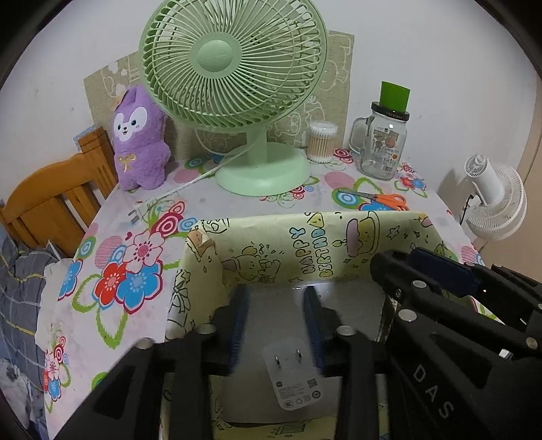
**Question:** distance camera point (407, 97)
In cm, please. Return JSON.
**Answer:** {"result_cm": 23.6}

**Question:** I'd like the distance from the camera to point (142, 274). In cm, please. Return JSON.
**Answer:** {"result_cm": 22.5}

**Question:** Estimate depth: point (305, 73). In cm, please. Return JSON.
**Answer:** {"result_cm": 16.7}

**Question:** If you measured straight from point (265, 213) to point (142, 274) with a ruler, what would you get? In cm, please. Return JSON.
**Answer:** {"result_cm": 19.0}

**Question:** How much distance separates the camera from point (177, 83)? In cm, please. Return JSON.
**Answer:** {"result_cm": 16.2}

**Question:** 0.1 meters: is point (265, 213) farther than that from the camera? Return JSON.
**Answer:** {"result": true}

